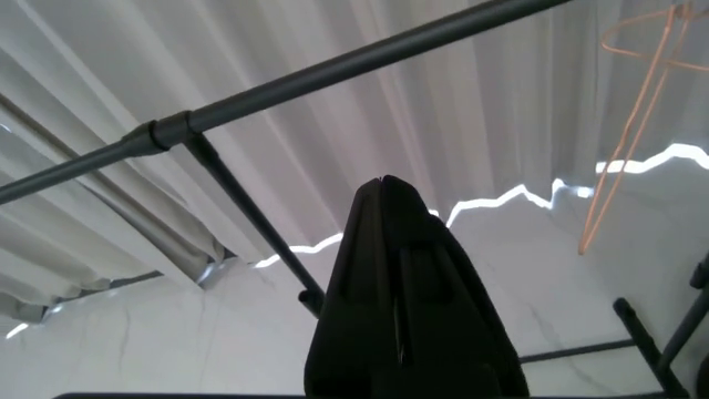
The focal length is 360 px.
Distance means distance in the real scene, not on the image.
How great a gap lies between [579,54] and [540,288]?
2.509 feet

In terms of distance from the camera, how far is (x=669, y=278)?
1139mm

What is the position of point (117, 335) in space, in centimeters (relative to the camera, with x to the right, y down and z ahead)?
(-117.1, 66.2, 177.1)

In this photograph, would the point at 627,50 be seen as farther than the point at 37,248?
No

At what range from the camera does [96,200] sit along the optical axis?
142.3 cm

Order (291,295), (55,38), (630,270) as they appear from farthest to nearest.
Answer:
(291,295)
(630,270)
(55,38)

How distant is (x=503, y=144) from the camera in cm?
129.3

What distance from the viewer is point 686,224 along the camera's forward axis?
1.226 meters

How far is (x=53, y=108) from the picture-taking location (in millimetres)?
1150

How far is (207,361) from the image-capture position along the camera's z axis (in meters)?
1.511

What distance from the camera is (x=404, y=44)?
312mm

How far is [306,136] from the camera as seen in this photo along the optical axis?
49.93 inches

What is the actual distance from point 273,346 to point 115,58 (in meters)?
1.154

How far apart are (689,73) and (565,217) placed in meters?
0.584

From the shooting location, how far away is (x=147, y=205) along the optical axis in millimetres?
1496

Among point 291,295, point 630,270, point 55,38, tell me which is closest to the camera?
point 55,38

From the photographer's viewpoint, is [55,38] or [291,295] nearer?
[55,38]

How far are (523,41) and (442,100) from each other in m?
0.276

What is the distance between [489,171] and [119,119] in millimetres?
1327

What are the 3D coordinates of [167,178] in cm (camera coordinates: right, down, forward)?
(-72.0, -9.0, 139.0)

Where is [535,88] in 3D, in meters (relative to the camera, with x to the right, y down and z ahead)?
(0.571, -0.358, 1.120)

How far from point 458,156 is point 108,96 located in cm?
119.8

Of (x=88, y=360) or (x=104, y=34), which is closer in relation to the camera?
(x=104, y=34)
